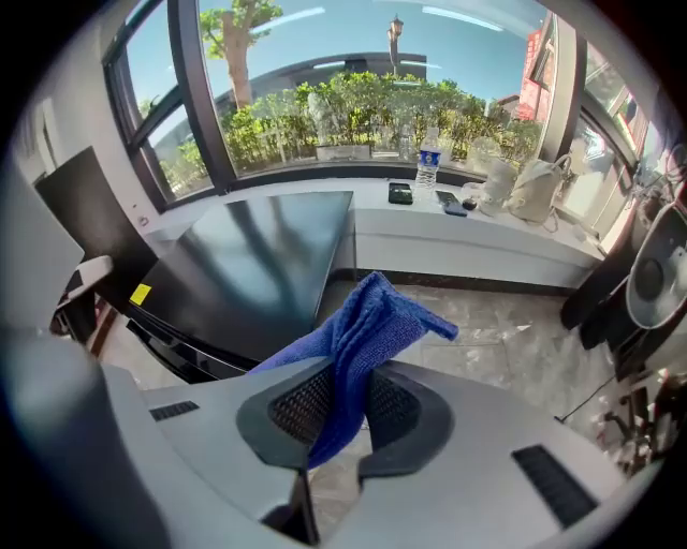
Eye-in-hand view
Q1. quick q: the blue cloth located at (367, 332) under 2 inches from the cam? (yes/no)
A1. no

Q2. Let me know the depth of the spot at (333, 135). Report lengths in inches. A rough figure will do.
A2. Roughly 23 inches from the viewpoint.

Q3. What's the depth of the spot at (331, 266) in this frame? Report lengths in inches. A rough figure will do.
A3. Approximately 8 inches.

